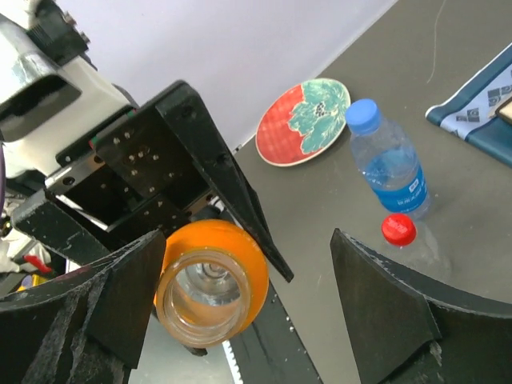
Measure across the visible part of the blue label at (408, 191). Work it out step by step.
Real size ≈ 5.7 cm
Endpoints: (383, 204), (425, 184)
Apparent size = √((425 − 383)² + (204 − 184)²) = 47 px
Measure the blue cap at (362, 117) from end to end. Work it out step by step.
Real size ≈ 3.2 cm
Endpoints: (348, 125), (379, 109)
Apparent size = √((379 − 348)² + (125 − 109)²) = 35 px
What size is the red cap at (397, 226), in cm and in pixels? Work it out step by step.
Real size ≈ 3.2 cm
Endpoints: (391, 214), (406, 245)
Apparent size = √((406 − 391)² + (245 − 214)²) = 34 px
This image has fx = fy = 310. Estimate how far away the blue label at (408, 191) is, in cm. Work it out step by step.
Depth = focal length × real size ÷ apparent size = 310 × 5.7 ÷ 47 = 37.6 cm
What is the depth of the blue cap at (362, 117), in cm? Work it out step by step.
Depth = focal length × real size ÷ apparent size = 310 × 3.2 ÷ 35 = 28.3 cm
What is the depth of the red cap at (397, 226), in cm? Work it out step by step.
Depth = focal length × real size ÷ apparent size = 310 × 3.2 ÷ 34 = 29.2 cm
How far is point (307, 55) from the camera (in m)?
0.76
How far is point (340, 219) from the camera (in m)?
0.52
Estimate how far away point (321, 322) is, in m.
0.46
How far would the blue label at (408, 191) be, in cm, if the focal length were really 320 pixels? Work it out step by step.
Depth = focal length × real size ÷ apparent size = 320 × 5.7 ÷ 47 = 38.8 cm
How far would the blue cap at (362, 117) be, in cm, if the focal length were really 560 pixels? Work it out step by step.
Depth = focal length × real size ÷ apparent size = 560 × 3.2 ÷ 35 = 51.2 cm
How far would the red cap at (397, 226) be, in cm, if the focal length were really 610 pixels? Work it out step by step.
Depth = focal length × real size ÷ apparent size = 610 × 3.2 ÷ 34 = 57.4 cm
